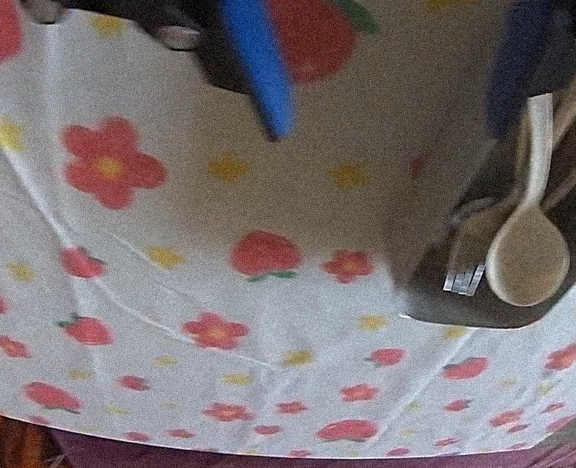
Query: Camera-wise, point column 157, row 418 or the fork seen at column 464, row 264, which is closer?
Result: fork seen at column 464, row 264
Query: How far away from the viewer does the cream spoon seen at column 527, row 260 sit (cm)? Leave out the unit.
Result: 27.1
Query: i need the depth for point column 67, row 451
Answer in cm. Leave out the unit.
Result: 95.1
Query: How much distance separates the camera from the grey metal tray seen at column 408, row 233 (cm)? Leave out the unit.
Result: 27.8
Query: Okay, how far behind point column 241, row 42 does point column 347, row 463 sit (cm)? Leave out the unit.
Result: 92.2
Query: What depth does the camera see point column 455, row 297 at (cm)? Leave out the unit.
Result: 32.0
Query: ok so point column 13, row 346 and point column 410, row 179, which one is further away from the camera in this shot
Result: point column 13, row 346
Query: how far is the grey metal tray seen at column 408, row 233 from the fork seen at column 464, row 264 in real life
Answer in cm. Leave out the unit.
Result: 4.5
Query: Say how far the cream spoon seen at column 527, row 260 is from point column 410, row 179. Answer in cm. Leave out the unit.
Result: 9.1
